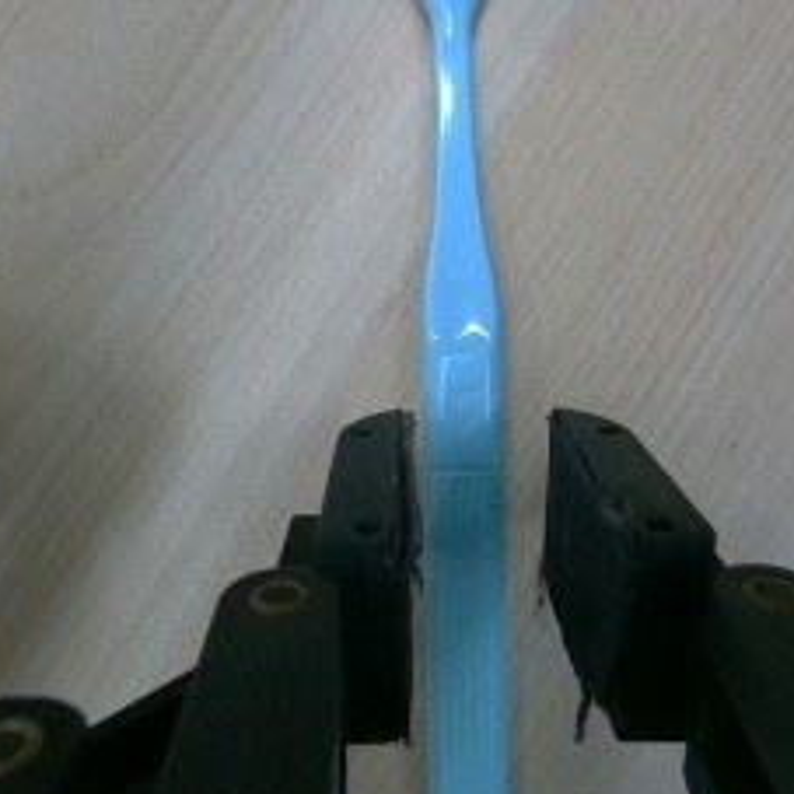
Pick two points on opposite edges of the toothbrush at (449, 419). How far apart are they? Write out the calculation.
Real span ≈ 1.2 cm
Edge pixels: (421, 420), (501, 418)
Apparent span = sqrt((501 - 421)^2 + (420 - 418)^2) = 80 px
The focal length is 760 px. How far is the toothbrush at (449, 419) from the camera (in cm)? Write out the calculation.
Distance = focal length * real span / apparent span = 760 * 1.2 / 80 = 11.4 cm
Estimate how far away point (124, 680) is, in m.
0.120
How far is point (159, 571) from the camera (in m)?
0.120
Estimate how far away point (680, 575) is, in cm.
7.0
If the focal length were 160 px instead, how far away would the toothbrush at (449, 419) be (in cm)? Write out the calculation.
Distance = focal length * real span / apparent span = 160 * 1.2 / 80 = 2.4 cm
